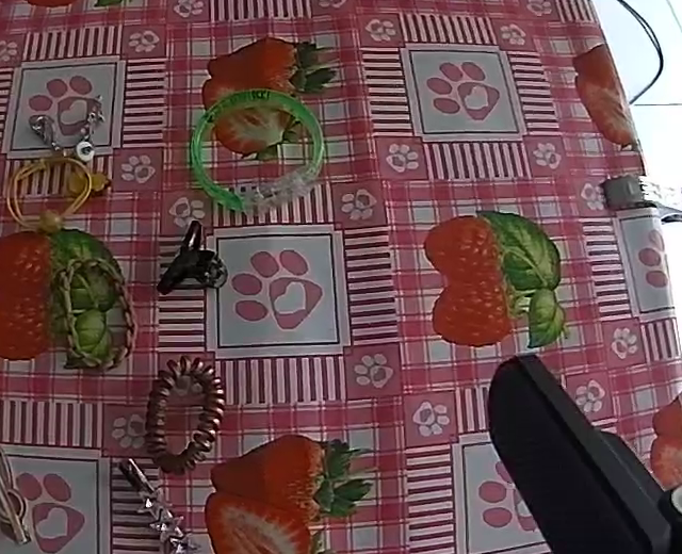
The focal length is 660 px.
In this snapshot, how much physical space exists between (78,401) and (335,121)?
218 mm

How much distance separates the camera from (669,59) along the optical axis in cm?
116.6

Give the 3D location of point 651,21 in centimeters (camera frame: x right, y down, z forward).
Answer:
(67.4, -49.2, 119.0)

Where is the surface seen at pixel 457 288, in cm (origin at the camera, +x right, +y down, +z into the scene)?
(6.6, 0.7, 36.6)

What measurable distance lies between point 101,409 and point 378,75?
25.8 centimetres

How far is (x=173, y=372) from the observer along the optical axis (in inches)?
12.44

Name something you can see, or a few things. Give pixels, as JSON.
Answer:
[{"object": "yellow cord", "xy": [57, 186]}, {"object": "coil tie", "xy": [187, 412]}]

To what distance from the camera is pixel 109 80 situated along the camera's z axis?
0.378m

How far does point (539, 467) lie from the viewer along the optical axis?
100 millimetres

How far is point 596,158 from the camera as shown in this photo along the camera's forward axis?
0.406 meters

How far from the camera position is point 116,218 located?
0.354 m

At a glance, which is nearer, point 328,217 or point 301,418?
point 301,418

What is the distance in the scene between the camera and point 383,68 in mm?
401

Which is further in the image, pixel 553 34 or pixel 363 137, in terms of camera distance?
pixel 553 34

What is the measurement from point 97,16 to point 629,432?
42.8 cm

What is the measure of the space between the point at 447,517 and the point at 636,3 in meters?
1.245

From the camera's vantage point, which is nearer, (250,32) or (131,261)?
(131,261)

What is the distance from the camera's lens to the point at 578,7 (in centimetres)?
44.0
